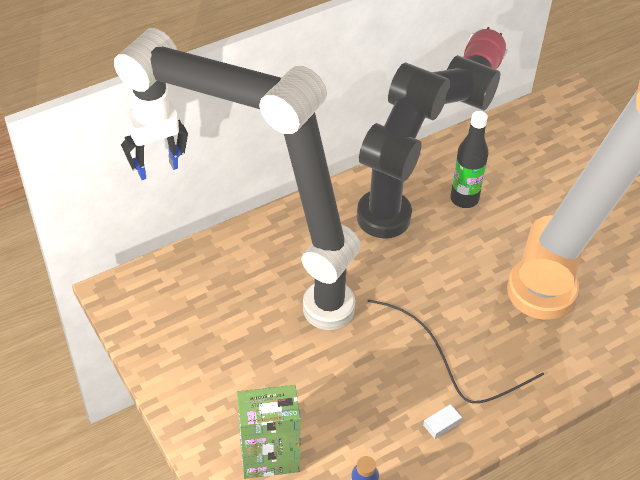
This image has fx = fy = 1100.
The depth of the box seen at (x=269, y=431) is 1.74 metres.
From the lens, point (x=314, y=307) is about 2.04 metres away.
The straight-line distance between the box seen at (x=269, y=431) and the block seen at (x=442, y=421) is 0.34 metres.
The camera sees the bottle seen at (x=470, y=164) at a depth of 2.15 metres.
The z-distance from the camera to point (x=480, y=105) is 2.16 metres.
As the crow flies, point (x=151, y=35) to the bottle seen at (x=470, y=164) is 0.69 metres.
